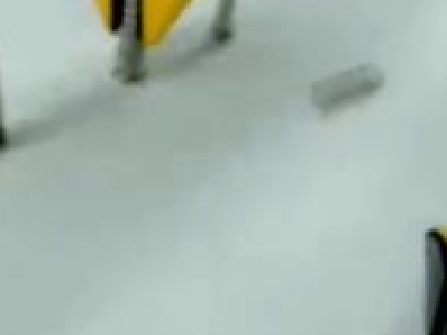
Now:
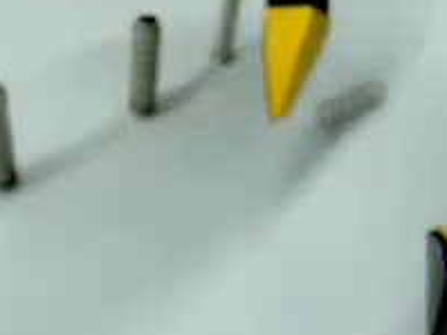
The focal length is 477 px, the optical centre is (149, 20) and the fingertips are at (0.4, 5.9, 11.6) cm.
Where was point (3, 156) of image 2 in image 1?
out of view
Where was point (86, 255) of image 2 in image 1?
[70, 218]
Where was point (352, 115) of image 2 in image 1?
[347, 97]
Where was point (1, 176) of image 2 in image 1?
out of view
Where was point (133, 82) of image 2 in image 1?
[123, 51]
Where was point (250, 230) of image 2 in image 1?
[238, 205]
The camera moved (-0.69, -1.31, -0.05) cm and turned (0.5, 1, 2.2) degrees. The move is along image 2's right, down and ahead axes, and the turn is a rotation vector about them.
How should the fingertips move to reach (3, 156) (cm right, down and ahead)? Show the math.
In image 1: out of view, so can't triangulate
Estimated depth ~ 19.5 cm
Right of the camera ~ -6.4 cm
Down from the camera ~ 5.9 cm
Offset = (right, down, depth) - fingertips = (-6.4, 5.9, 19.5) - (0.4, 5.9, 11.6) = (-6.8, 0.0, 7.9) cm
If I closed now, would that point be between the fingertips? no
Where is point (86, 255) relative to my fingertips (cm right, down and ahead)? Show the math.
In image 1: (70, 218)
Lens distortion: too large to triangulate
Estimated depth ~ 17.7 cm
Right of the camera ~ -2.6 cm
Down from the camera ~ 9.6 cm
Offset = (right, down, depth) - fingertips = (-2.6, 9.6, 17.7) - (0.4, 5.9, 11.6) = (-3.0, 3.7, 6.1) cm
If I closed now, would that point be between the fingertips? no
